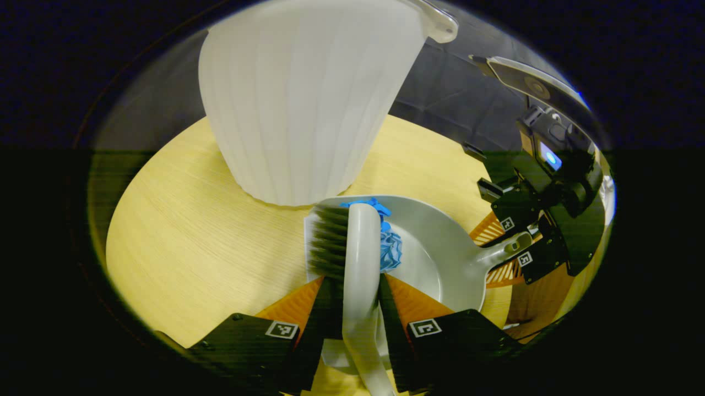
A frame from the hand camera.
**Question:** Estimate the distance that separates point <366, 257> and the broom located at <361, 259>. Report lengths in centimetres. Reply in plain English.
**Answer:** Point <366, 257> and the broom located at <361, 259> are 0.4cm apart.

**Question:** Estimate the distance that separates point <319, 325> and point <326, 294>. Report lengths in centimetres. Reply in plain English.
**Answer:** Point <319, 325> and point <326, 294> are 3.3cm apart.

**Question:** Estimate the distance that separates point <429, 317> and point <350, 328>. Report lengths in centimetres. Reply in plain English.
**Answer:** Point <429, 317> and point <350, 328> are 5.2cm apart.

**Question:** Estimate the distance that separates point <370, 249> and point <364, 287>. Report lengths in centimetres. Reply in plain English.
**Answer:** Point <370, 249> and point <364, 287> are 3.0cm apart.

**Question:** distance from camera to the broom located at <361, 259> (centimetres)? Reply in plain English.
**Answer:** Relative to the camera, the broom located at <361, 259> sits at a depth of 11.0cm.

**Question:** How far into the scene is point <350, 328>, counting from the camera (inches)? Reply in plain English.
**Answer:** The z-distance from the camera to point <350, 328> is 3.3in.

